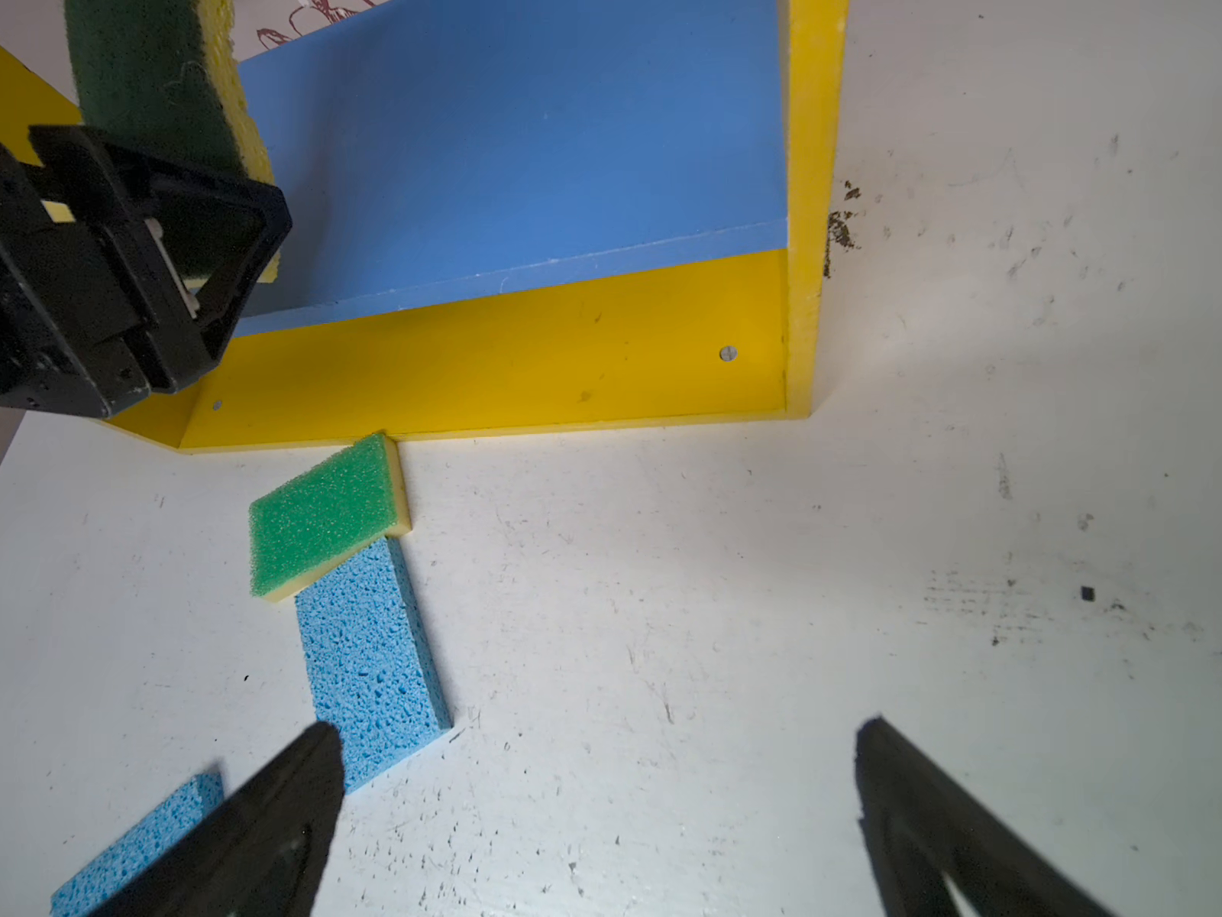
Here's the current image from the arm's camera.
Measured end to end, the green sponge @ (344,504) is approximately 119 millimetres.
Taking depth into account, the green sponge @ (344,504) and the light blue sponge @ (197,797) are 180 millimetres apart.
